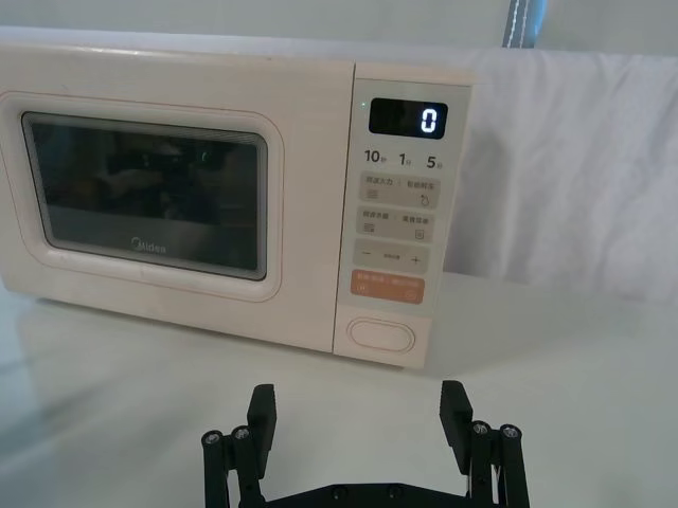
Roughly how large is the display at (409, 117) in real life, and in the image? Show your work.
Physical size ~ 5.2 cm
Opposite edges: (369, 114), (445, 121)
Size in the image = sqrt((445 - 369)**2 + (121 - 114)**2) = 76 px
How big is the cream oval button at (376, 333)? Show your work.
Physical size ~ 5.6 cm
Opposite edges: (347, 329), (413, 340)
Size in the image = sqrt((413 - 347)**2 + (340 - 329)**2) = 67 px
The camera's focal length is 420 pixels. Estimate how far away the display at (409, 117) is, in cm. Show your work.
Depth = focal length * physical size / size in the image = 420 * 5.2 / 76 = 28.7 cm
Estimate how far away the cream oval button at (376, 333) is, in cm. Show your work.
Depth = focal length * physical size / size in the image = 420 * 5.6 / 67 = 35.1 cm
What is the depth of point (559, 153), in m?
0.582
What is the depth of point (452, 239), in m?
0.661
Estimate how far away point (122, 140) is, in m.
0.339
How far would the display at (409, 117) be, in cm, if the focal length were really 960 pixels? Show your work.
Depth = focal length * physical size / size in the image = 960 * 5.2 / 76 = 65.7 cm
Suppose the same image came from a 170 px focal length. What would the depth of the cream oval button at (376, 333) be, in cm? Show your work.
Depth = focal length * physical size / size in the image = 170 * 5.6 / 67 = 14.2 cm
